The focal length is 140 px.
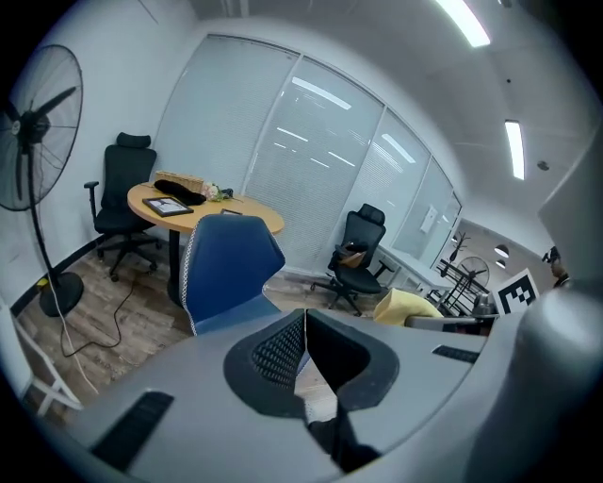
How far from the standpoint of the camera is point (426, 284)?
1047 mm

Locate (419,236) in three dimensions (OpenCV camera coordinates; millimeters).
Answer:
(2069, -69, 2086)

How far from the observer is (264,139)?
3.588ft

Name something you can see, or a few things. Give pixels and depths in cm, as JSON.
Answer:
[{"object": "cloth", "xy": [407, 307], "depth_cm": 17.2}, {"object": "chair", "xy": [226, 268], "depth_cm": 44.6}]

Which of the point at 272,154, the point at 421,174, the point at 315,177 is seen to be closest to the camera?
the point at 272,154

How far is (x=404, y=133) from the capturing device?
4.333 feet

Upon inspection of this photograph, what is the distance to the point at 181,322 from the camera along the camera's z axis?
0.67 meters

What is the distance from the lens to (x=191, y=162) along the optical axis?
1008mm

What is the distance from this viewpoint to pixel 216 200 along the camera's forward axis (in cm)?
75.6

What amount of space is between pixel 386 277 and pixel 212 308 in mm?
2630

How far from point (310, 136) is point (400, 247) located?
2081mm

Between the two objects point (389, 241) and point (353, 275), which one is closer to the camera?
point (353, 275)

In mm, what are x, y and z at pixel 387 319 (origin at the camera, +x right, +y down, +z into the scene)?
(136, 126, 190)

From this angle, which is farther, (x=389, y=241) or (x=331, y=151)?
(x=389, y=241)

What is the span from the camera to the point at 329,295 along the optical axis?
5.197 feet

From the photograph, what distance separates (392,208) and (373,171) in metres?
0.60

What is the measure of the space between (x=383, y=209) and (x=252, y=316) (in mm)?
1844

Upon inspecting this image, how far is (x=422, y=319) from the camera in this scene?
0.493 feet
